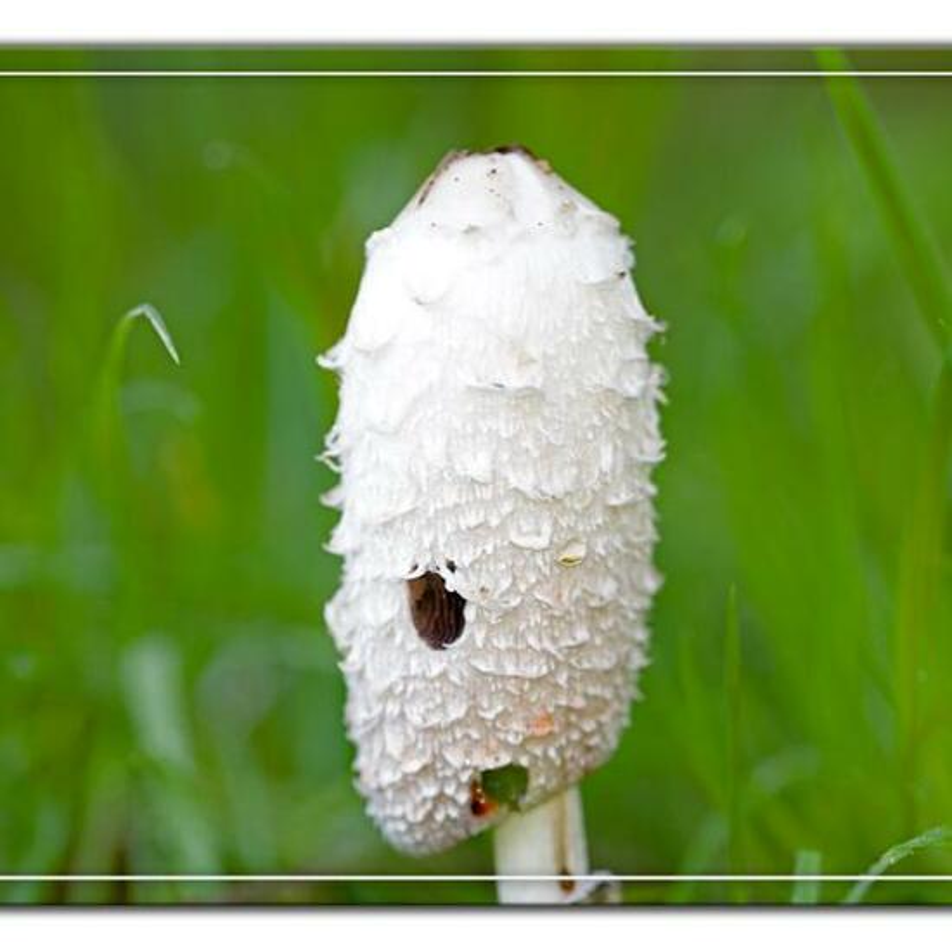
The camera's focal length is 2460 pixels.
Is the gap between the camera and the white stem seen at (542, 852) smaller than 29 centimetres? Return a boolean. False
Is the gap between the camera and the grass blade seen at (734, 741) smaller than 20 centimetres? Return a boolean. False
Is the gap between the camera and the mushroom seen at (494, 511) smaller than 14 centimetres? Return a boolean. False
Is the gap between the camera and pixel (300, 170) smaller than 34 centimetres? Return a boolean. False
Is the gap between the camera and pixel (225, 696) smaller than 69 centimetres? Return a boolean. True
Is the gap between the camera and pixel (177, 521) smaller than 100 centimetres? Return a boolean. True
